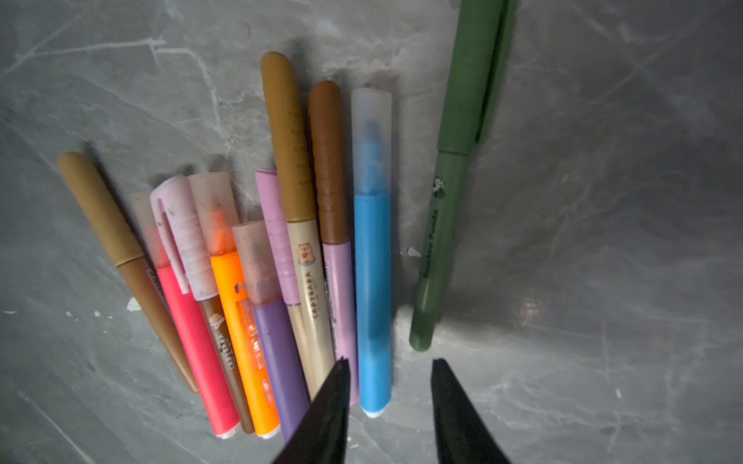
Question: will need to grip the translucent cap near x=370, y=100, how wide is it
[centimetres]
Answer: Side to side, the width of the translucent cap near x=370, y=100 is about 1.5 cm.

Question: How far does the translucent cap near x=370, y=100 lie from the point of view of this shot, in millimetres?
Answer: The translucent cap near x=370, y=100 is at a depth of 96 mm.

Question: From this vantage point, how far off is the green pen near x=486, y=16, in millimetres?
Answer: The range from the camera to the green pen near x=486, y=16 is 84 mm.

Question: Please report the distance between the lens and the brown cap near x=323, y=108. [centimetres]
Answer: The camera sees the brown cap near x=323, y=108 at a depth of 9.8 cm.

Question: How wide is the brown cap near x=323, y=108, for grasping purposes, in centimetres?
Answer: The true width of the brown cap near x=323, y=108 is 1.1 cm.

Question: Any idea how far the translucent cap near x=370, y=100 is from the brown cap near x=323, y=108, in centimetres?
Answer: Measured point to point, the translucent cap near x=370, y=100 and the brown cap near x=323, y=108 are 1.8 cm apart.

